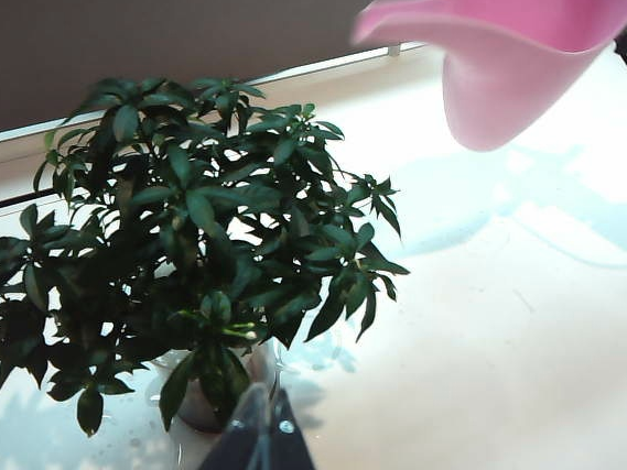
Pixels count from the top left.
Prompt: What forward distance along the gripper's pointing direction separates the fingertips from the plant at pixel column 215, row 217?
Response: 13cm.

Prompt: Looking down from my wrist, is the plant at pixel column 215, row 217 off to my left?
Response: Yep.

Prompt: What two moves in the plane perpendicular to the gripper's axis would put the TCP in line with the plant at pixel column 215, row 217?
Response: 4cm left; 3cm down.

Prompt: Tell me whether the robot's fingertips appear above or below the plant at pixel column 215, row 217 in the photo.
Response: Below.

